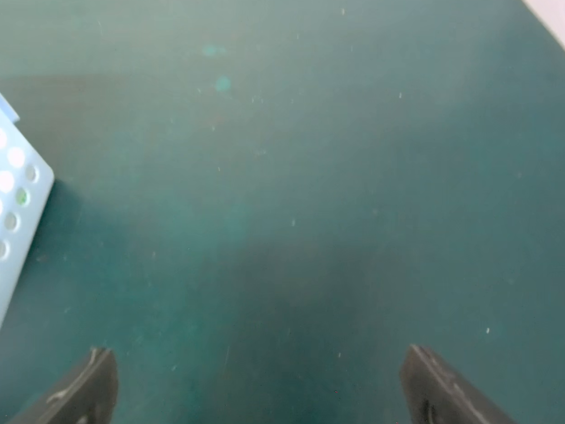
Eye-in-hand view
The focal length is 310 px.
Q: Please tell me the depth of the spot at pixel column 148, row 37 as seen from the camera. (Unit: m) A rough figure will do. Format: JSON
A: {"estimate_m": 0.28}
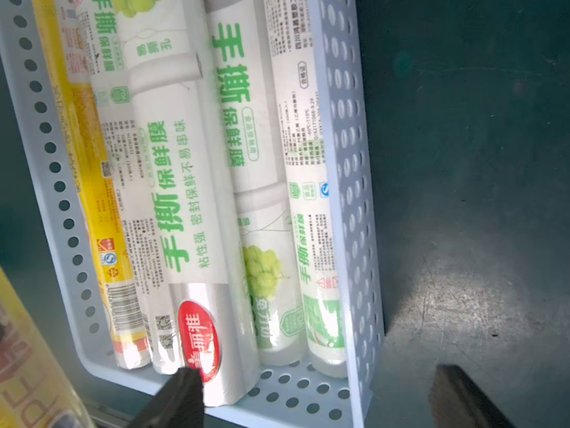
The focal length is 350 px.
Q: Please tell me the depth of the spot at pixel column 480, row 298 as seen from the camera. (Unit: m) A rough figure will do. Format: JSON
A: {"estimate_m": 0.23}
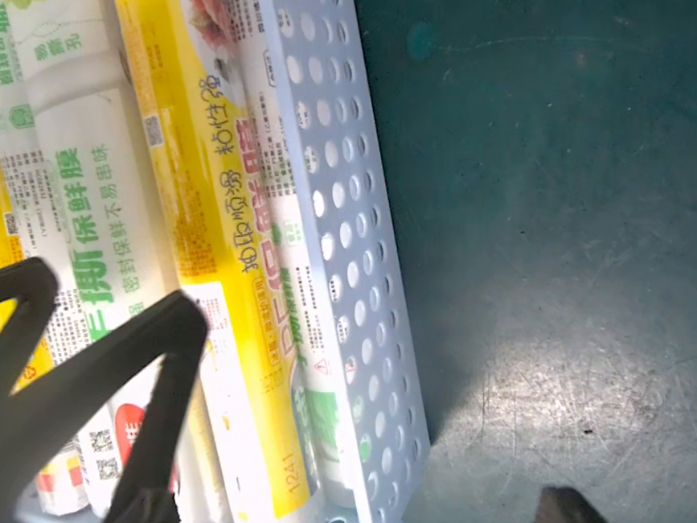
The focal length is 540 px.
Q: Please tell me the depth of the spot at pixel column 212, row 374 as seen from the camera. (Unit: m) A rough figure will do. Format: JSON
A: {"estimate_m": 0.22}
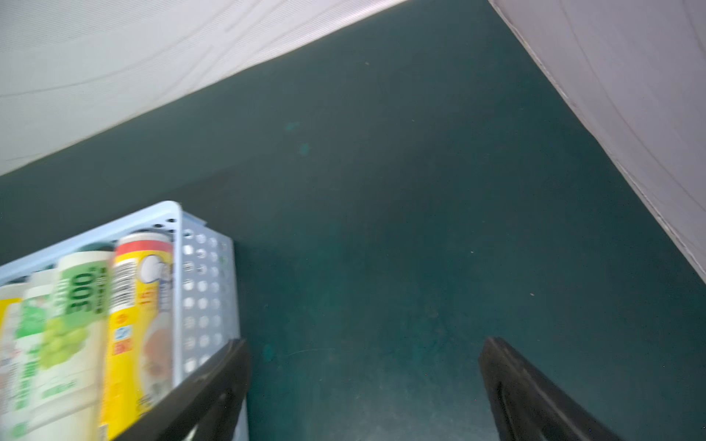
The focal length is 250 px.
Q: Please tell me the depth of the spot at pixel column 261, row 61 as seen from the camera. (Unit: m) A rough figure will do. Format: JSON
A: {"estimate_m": 0.40}
